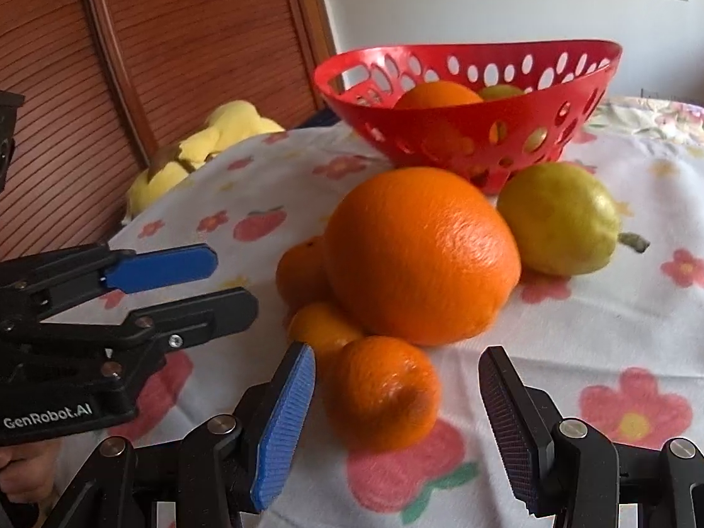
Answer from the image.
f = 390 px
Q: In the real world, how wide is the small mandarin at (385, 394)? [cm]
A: Approximately 4.3cm.
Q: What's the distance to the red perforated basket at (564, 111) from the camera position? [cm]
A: Its depth is about 20.6cm.
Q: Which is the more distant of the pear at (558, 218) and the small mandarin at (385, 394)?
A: I'd go with the pear.
